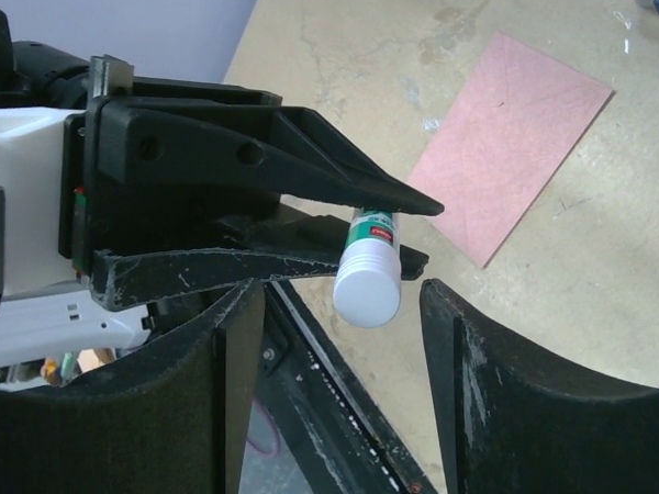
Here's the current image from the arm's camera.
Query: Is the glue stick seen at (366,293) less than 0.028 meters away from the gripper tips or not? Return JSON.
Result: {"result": true}
